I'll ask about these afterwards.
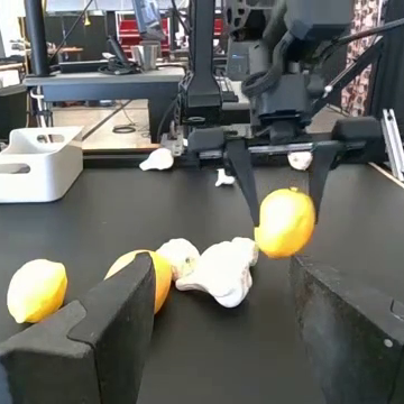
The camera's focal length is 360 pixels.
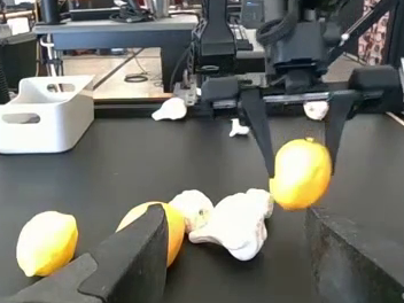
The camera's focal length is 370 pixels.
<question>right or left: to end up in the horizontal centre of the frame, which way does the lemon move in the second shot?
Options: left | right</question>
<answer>left</answer>
